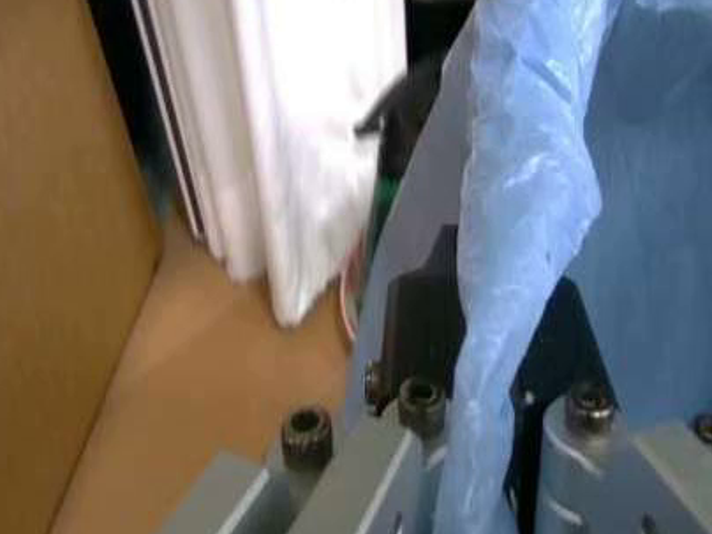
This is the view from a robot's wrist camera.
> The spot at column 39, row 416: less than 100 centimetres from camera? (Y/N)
Y.
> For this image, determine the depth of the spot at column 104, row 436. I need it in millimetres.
About 556 millimetres.
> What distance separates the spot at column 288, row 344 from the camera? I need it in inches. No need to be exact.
Maybe 23 inches.
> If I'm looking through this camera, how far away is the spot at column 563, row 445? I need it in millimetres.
Maybe 83 millimetres.
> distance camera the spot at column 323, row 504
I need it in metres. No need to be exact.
I'd estimate 0.08 metres.
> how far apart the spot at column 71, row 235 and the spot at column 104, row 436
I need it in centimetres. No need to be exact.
Best guess: 14 centimetres.
